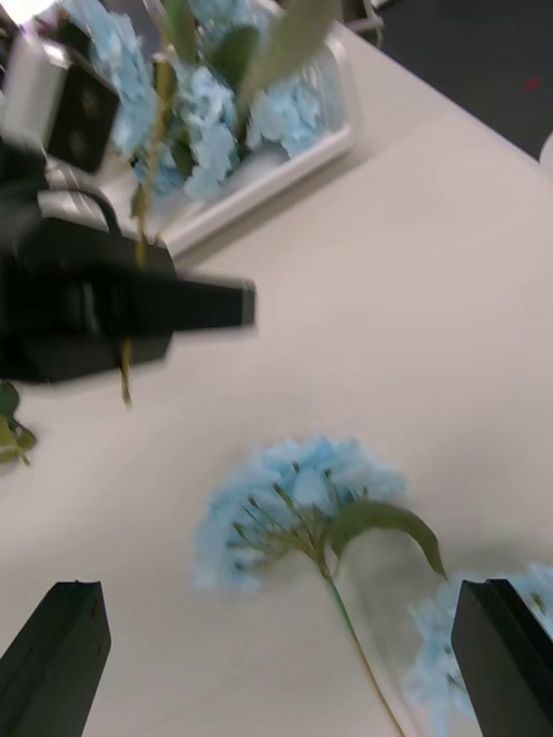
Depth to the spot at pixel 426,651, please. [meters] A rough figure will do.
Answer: Depth: 0.32 m.
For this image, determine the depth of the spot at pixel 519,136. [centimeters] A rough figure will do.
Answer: Around 150 cm.
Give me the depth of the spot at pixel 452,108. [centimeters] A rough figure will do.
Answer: The spot at pixel 452,108 sits about 57 cm away.
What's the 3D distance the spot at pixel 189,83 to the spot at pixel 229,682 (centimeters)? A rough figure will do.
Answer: It comes to 64 cm.
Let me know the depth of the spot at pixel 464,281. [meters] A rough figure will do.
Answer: Its depth is about 0.45 m.
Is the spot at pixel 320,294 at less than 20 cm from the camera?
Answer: nope
